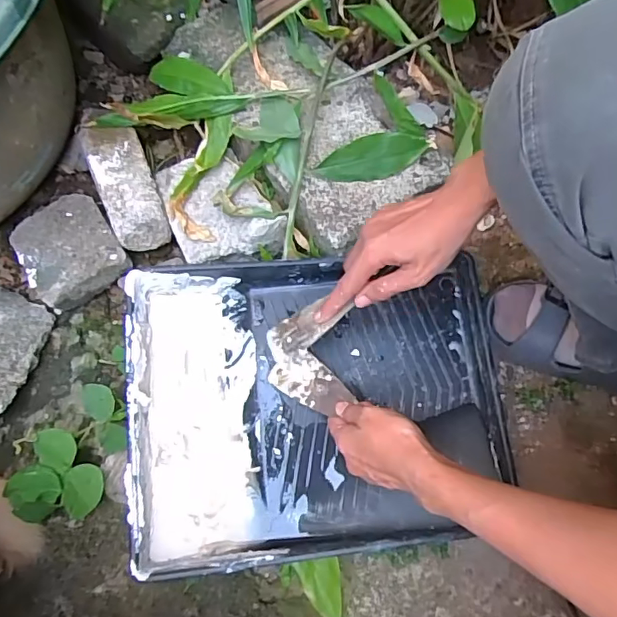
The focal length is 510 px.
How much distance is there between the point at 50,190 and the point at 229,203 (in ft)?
0.87

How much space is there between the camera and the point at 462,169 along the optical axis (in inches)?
15.86

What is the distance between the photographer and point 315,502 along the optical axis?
493mm

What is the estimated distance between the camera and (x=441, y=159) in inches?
22.84

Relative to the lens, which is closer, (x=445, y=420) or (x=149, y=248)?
(x=445, y=420)

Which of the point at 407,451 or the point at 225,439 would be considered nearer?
the point at 407,451

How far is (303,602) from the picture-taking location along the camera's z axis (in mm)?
499

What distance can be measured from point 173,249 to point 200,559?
353 millimetres

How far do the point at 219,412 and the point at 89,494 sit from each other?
14.3 cm

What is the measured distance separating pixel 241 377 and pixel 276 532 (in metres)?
0.15

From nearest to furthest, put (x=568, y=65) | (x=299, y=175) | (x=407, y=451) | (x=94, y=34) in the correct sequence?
(x=568, y=65) → (x=407, y=451) → (x=299, y=175) → (x=94, y=34)

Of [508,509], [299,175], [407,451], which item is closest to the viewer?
[508,509]

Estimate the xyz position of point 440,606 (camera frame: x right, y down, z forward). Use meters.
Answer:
(0.125, 0.283, 0.485)

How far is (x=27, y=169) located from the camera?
0.58 meters

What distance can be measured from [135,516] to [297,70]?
52.3cm

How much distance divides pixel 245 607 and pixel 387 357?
10.95 inches

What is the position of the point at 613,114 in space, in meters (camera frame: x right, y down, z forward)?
(0.129, -0.083, 0.217)

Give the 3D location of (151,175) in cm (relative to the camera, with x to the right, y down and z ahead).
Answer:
(-18.5, -15.7, 60.4)

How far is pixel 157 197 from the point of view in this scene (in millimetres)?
581

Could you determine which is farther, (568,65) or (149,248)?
(149,248)

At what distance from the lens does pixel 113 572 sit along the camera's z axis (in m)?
0.50

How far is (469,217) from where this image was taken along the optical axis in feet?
1.30

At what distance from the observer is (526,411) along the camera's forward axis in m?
0.55
